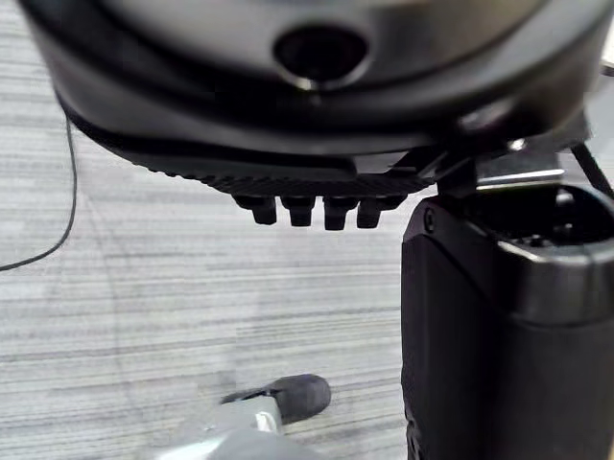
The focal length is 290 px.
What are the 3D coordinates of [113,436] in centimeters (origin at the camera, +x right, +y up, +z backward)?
(-35.0, -32.3, -48.2)

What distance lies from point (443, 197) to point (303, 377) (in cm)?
58.9

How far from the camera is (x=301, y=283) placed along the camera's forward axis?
65.1 cm

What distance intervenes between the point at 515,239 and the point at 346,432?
635mm

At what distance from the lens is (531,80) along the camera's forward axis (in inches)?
1.63

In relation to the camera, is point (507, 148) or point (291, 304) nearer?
point (507, 148)

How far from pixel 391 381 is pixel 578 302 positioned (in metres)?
0.657

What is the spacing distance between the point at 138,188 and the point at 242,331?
0.398 meters

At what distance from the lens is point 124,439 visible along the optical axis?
0.484 m

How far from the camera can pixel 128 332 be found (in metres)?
0.540

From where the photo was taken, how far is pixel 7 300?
20.26 inches

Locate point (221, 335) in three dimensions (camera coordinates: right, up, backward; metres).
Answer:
(-0.197, -0.179, -0.574)

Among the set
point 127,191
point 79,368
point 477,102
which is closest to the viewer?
point 477,102

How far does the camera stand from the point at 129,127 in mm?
52

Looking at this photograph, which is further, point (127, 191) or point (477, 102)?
point (127, 191)

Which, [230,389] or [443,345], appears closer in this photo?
[443,345]

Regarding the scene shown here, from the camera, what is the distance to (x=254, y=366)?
0.568m

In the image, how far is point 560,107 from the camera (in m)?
0.045

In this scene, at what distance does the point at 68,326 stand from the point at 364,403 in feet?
1.919

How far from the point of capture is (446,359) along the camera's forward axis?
0.061m

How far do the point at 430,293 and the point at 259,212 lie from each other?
84 millimetres

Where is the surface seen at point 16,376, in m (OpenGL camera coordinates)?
(-0.523, -0.223, -0.480)

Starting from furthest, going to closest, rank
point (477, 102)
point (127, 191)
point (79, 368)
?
point (127, 191)
point (79, 368)
point (477, 102)
